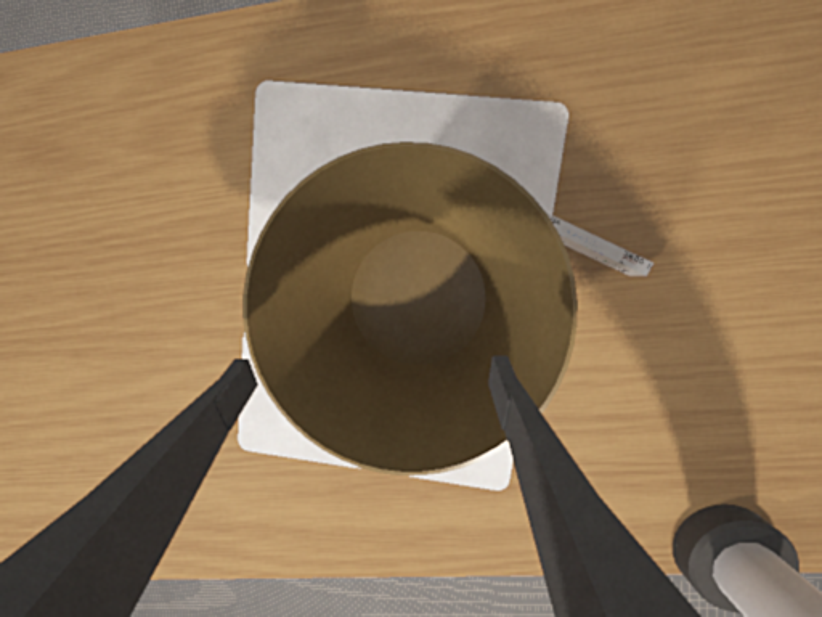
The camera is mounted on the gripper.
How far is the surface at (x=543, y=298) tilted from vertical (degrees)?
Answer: 7°
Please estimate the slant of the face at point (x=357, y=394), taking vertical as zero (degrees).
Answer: 10°
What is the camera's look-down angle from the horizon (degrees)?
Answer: 82°
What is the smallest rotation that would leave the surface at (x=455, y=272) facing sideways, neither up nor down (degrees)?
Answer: 90°
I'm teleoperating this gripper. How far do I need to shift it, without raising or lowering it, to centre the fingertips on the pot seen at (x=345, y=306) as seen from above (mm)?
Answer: 21 mm
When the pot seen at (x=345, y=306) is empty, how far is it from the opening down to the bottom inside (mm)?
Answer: 125 mm
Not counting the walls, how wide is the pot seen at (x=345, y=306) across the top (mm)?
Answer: 165 mm
